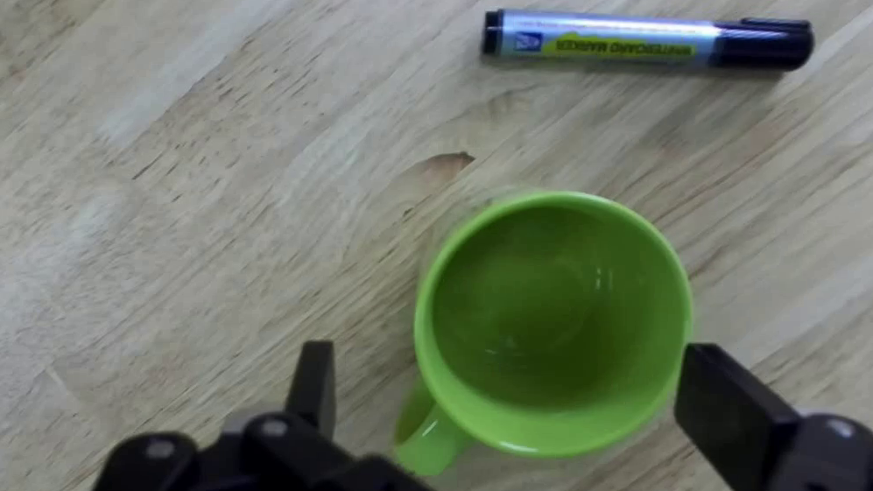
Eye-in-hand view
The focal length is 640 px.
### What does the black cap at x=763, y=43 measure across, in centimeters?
1.8 cm.

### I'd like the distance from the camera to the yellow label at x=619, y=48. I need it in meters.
0.256 m.

